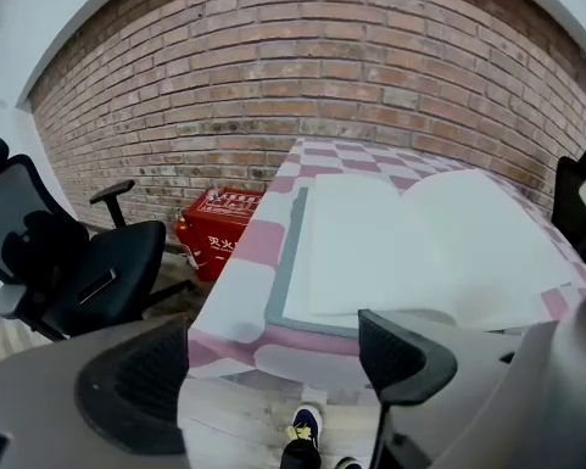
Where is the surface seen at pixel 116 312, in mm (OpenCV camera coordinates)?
(-508, 239, 380)

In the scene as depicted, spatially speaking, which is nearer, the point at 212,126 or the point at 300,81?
the point at 300,81

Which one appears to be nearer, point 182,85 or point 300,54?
point 300,54

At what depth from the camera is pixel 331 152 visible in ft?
1.435

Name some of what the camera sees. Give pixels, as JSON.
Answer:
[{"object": "notebook", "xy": [424, 253]}]

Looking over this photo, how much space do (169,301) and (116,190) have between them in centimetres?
68.6

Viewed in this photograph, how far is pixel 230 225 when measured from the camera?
0.587m

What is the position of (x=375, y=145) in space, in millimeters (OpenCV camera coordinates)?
(267, -279, 528)

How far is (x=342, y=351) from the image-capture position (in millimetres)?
116

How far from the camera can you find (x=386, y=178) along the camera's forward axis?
33.4 cm

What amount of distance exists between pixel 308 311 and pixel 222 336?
68 mm

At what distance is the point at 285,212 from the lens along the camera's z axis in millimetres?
234

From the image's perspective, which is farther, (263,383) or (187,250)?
(187,250)

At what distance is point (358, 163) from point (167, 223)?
1.038 meters

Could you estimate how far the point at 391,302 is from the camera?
0.469ft

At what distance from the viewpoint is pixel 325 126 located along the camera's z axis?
524 millimetres

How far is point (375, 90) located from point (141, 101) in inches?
34.31

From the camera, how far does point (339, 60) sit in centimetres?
39.2
